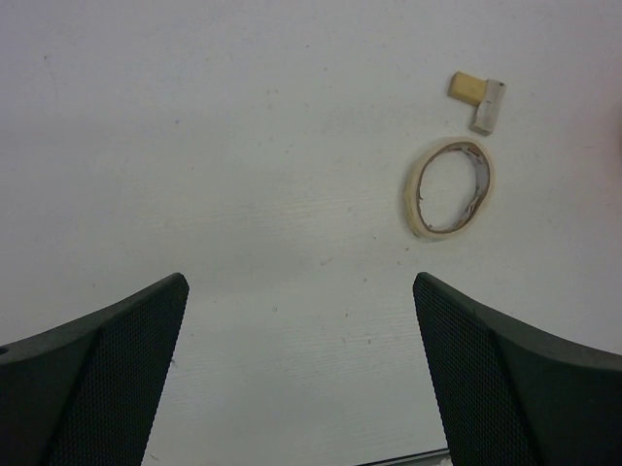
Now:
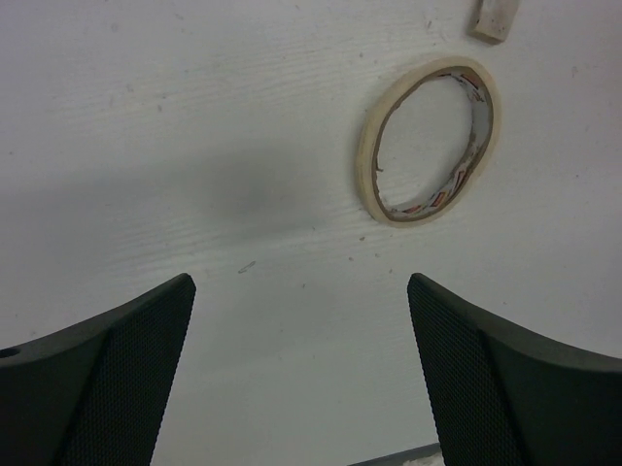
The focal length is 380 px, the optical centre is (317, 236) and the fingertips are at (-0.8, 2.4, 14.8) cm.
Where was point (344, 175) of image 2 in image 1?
[396, 203]
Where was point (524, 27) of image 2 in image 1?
[503, 128]
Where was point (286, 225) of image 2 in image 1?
[355, 234]
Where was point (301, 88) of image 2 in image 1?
[369, 150]
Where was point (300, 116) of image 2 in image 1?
[369, 165]
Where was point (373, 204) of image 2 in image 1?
[417, 220]
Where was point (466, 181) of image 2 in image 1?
[475, 211]
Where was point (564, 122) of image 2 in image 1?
[535, 185]
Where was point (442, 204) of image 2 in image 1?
[461, 224]
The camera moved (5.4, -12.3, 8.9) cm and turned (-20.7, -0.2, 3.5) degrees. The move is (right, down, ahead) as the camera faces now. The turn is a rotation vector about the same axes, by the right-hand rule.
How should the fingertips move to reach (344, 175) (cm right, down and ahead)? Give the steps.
Match in image 1: (396, 203)
Lens distortion: small
Without the rotation = (396, 203) rotated by (20.7, 0.2, -3.5) degrees = (399, 48)
Shift in y = 48 - 175 = -127 px
Pixels from centre = 48 - 236 = -188 px
Depth = (focal length × move down - pixels from centre × move ahead) / shift = (380 × (-12.3) - (-188) × 8.9) / (-127) = (-4674 - (-1673.2)) / (-127) = -3000.8 / (-127) = 23.6 cm
Right of the camera = (x - centre x) × depth / focal length = (344 - 317) × 23.6 / 380 = 1.7 cm
Down from the camera = (y - centre y) × depth / focal length = (175 - 236) × 23.6 / 380 = -3.8 cm
From the fingertips = (right, down, depth) - fingertips = (1.7, -3.8, 23.6) - (-0.8, 2.4, 14.8) = (2.5, -6.2, 8.8) cm
Between the fingers? no
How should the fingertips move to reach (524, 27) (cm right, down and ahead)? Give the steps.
Match in image 1: (503, 128)
Lens distortion: small
Without the rotation = (503, 128) rotated by (20.7, 0.2, -3.5) degrees = (530, -61)
Shift in y = -61 - 27 = -88 px
Pixels from centre = -61 - 236 = -297 px
Depth = (focal length × move down - pixels from centre × move ahead) / shift = (380 × (-12.3) - (-297) × 8.9) / (-88) = (-4674 - (-2643.3)) / (-88) = -2030.7 / (-88) = 23.1 cm
Right of the camera ≈ 12.8 cm
Down from the camera ≈ -12.9 cm
From the fingertips = (right, down, depth) - fingertips = (12.8, -12.9, 23.1) - (-0.8, 2.4, 14.8) = (13.6, -15.3, 8.3) cm
Between the fingers? no
